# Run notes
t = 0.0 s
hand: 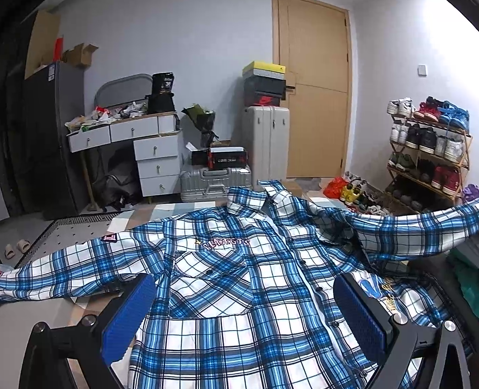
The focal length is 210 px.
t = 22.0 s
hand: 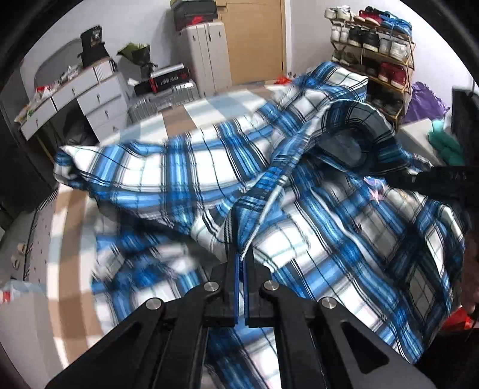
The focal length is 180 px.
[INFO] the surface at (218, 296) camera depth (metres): 0.08
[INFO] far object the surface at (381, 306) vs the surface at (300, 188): surface at (300, 188)
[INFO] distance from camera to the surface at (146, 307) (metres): 0.06
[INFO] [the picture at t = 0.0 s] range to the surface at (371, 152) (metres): 1.69
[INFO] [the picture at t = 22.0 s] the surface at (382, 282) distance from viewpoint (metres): 0.14
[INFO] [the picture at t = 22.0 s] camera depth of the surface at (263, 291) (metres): 0.08
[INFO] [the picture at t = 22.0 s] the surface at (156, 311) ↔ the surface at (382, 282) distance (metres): 0.21
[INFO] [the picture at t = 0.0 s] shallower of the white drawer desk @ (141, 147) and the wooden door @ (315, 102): white drawer desk
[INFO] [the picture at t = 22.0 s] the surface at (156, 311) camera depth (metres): 0.06
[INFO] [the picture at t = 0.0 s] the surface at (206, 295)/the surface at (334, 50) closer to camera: surface at (206, 295)
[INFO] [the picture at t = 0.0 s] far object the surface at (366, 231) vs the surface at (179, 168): surface at (179, 168)
